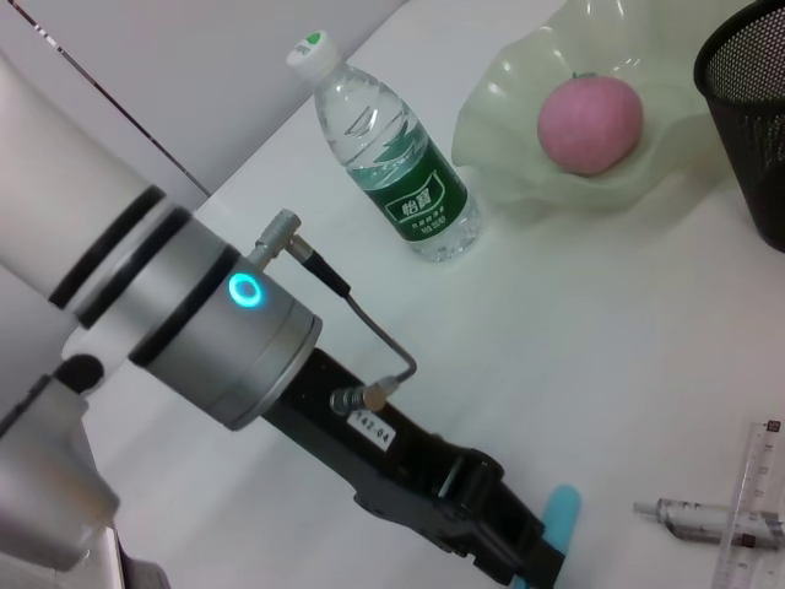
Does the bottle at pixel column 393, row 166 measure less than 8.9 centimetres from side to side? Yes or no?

yes

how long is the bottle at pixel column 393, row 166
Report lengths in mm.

180 millimetres

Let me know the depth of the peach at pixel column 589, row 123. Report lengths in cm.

47.0 centimetres

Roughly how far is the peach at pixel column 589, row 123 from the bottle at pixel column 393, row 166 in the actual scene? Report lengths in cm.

12.7 centimetres

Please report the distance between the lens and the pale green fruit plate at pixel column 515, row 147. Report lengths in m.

0.546 metres

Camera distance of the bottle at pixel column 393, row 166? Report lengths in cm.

48.5 centimetres

